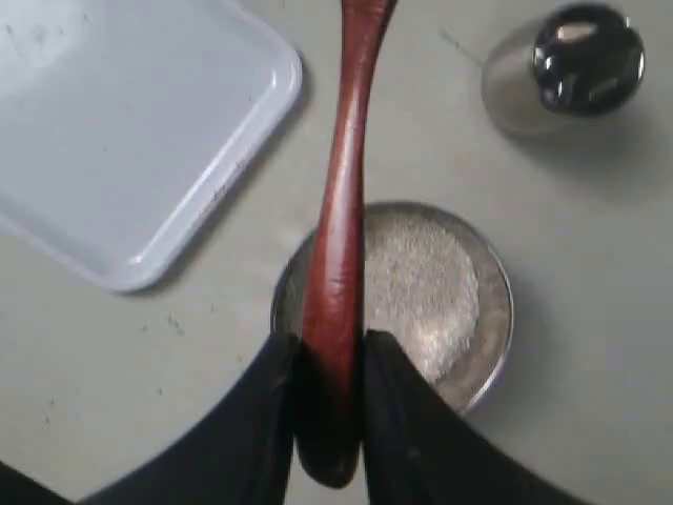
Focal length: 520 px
Q: Tell me the distance between the camera and the spot at pixel (207,403).
A: 339 mm
Q: depth from camera for the spot at pixel (619,293)
A: 374 mm
Q: Depth estimate for the spot at pixel (113,224), please.
A: 325 mm
Q: Give me the range from the camera to the spot at pixel (31,476).
A: 327 mm
